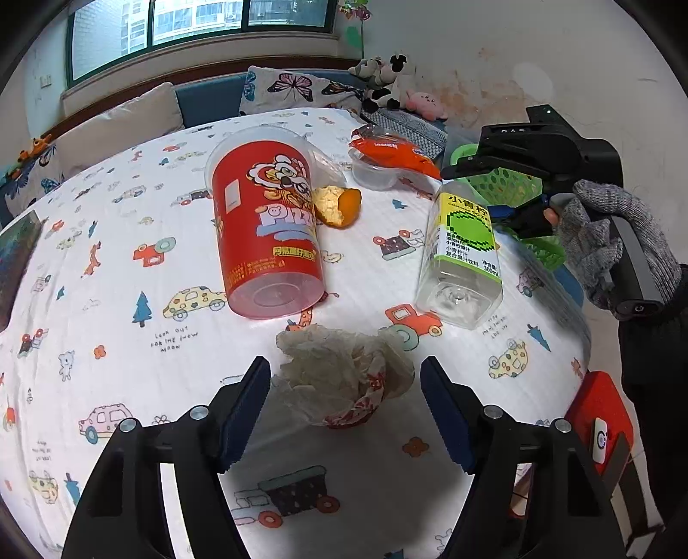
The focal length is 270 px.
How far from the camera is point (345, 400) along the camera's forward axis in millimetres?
108

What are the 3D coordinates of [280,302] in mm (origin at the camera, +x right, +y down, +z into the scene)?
(-36, 6, 151)

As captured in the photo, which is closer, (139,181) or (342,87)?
(139,181)

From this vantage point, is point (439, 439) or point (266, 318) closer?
point (439, 439)

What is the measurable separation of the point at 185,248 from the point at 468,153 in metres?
0.435

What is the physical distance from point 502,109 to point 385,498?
125.2 cm

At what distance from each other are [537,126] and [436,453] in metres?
0.249

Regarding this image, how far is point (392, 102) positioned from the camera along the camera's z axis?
1024 millimetres

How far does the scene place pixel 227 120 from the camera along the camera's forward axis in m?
0.433

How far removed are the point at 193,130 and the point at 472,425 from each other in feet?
1.960

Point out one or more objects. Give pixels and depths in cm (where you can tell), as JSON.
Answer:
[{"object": "green mesh basket", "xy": [508, 184]}, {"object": "clear plastic cup", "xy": [374, 173]}, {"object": "orange Ovaltine packet", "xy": [391, 153], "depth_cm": 23.5}, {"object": "red pizza cup", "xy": [267, 224], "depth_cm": 13.0}, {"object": "orange peel", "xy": [338, 206], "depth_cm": 21.7}, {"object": "yellow-green label", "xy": [465, 249], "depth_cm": 16.4}]

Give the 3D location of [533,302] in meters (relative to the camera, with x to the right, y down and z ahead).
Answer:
(0.184, 0.009, 0.207)

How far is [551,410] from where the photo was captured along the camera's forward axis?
5.58 inches

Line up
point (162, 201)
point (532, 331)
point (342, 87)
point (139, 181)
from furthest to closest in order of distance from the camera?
point (342, 87), point (139, 181), point (162, 201), point (532, 331)

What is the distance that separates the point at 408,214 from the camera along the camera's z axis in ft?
0.853

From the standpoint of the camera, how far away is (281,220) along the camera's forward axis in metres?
0.134

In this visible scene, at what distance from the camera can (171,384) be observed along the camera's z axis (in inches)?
5.04

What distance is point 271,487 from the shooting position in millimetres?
104
